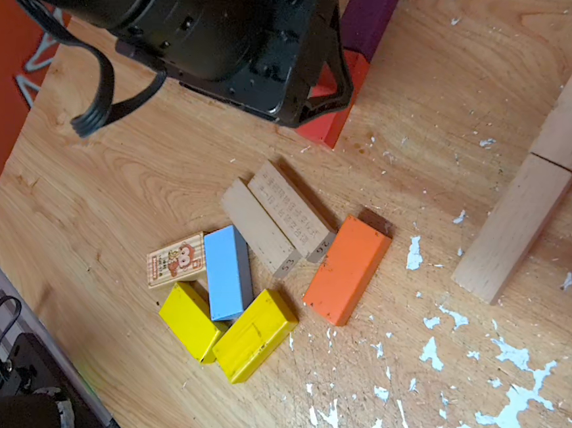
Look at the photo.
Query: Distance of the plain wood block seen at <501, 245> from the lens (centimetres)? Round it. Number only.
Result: 23
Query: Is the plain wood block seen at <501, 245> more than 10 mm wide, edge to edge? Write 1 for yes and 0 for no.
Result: 1
